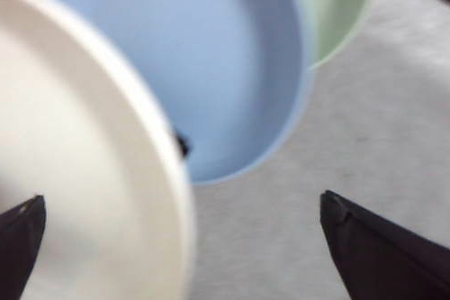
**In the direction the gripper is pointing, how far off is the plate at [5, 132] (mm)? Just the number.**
88

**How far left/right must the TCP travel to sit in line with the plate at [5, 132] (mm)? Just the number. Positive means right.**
-95

